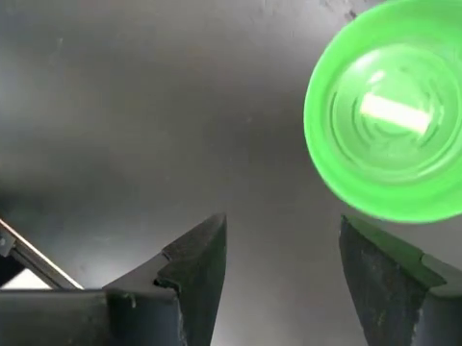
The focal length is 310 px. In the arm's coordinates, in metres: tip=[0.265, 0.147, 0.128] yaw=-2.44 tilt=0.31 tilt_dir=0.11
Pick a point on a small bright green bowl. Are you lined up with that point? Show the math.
Small bright green bowl: at (426, 106)
Spot straight below the gripper: (309, 166)
Gap right in the picture ≈ 0.077 m
Gap up in the picture ≈ 0.046 m
Picture right, in the arm's axes = (cos(yaw), sin(yaw)) = (cos(-2.44), sin(-2.44)) = (-0.764, -0.645)
Picture up, in the arm's axes = (-sin(yaw), cos(yaw)) = (0.645, -0.764)
Move = gap right · picture right + gap up · picture up = 0.077 · (-0.764, -0.645) + 0.046 · (0.645, -0.764) = (-0.029, -0.085) m
New position = tip + move = (0.265, 0.147) + (-0.029, -0.085) = (0.236, 0.062) m
Length of the move = √((-0.029)² + (-0.085)²) = 0.090 m
Lined up (within 0.02 m)? 0.090 ≥ 0.02, so no
